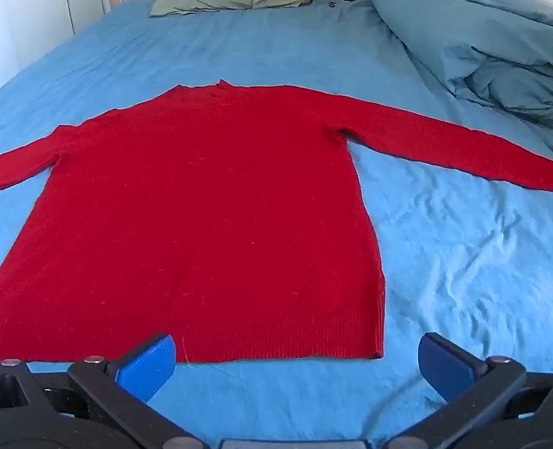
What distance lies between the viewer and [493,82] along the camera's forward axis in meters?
0.668

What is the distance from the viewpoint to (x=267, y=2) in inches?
54.82

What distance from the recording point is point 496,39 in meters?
0.664

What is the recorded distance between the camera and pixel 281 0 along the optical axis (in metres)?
1.395

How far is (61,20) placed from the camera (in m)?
1.331

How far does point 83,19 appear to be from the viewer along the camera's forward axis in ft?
5.037
